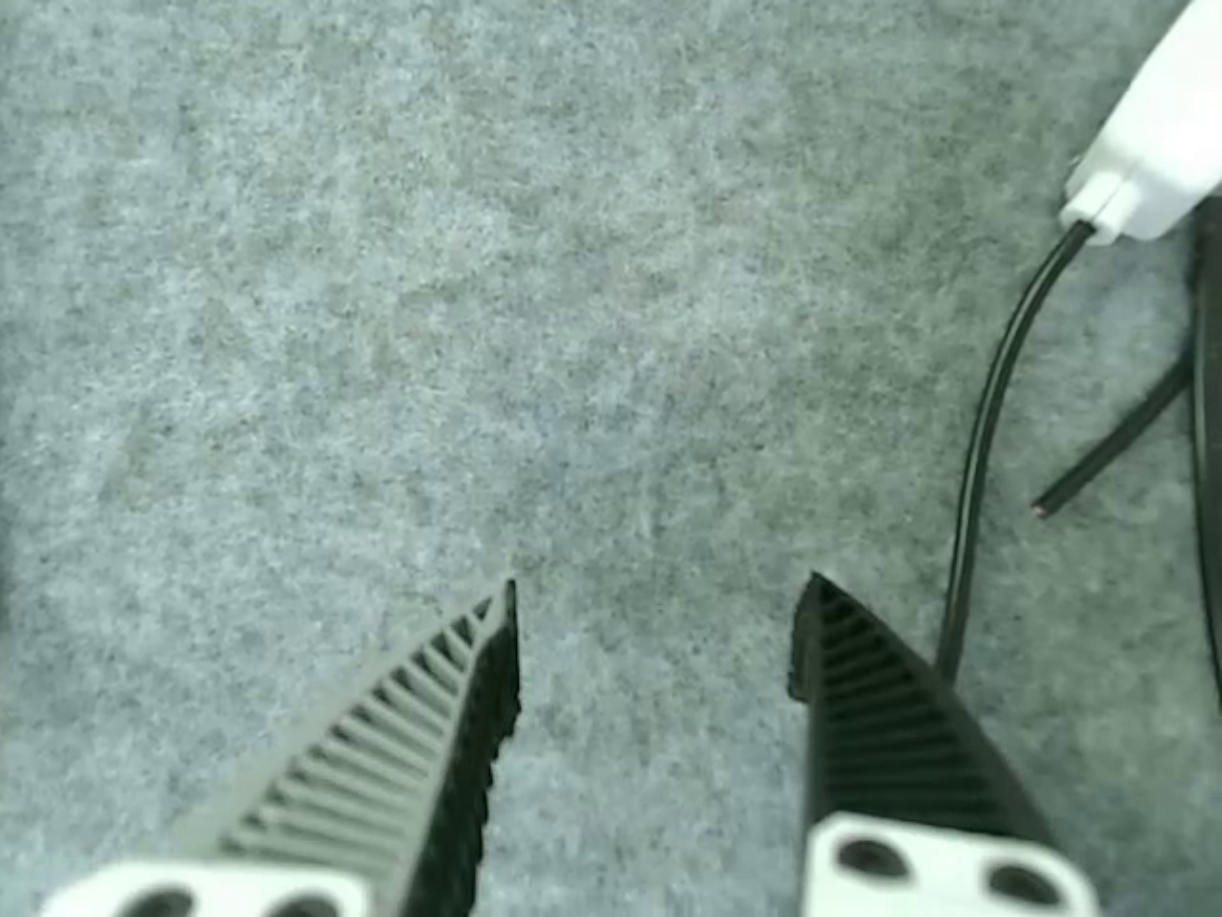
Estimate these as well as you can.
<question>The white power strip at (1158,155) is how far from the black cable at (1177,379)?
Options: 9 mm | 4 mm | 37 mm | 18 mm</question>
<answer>37 mm</answer>
